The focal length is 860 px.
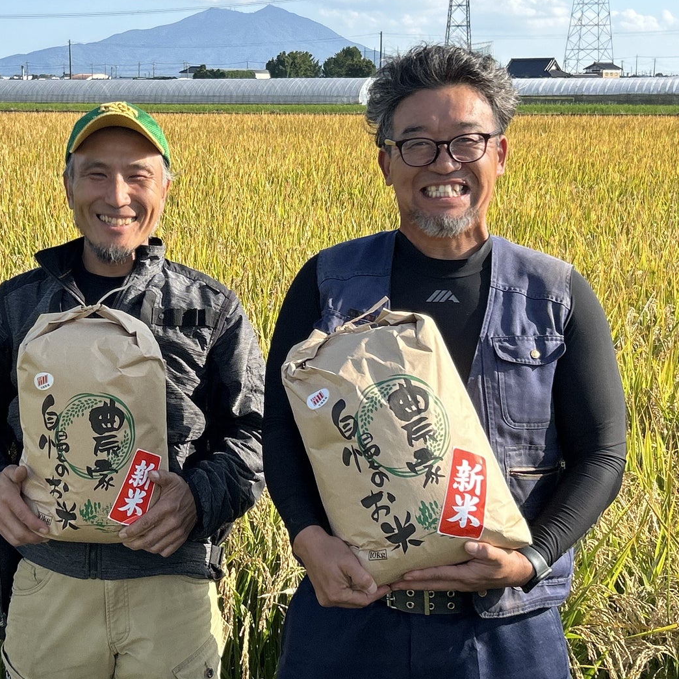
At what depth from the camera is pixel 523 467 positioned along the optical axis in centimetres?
139

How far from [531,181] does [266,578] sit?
22.3 feet

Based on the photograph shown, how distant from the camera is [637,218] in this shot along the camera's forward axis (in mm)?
6244

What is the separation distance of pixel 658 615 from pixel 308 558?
2.63 feet

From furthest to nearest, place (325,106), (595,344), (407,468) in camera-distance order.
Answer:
(325,106), (595,344), (407,468)

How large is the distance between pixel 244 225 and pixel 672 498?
3900 millimetres

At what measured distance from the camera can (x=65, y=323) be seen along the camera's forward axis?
1.37 m

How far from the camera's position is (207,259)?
14.8ft

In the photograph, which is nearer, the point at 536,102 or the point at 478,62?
the point at 478,62

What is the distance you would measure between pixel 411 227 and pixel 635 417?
1462mm

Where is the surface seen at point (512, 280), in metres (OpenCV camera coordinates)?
(0.28, -0.10, 1.43)

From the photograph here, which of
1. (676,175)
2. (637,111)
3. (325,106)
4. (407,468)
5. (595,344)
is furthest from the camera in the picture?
(325,106)

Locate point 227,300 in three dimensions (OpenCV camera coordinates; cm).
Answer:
(-21, -7, 160)

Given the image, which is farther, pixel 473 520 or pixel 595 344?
pixel 595 344

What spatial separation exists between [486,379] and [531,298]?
15 centimetres

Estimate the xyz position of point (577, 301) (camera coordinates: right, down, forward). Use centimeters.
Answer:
(39, -6, 142)

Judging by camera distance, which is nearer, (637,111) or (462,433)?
(462,433)

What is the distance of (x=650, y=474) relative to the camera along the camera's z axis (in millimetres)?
2281

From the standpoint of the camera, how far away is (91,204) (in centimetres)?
157

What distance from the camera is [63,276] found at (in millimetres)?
1566

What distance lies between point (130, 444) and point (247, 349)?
1.08 feet

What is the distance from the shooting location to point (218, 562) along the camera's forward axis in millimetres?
1613

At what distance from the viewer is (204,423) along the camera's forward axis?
1.59 meters
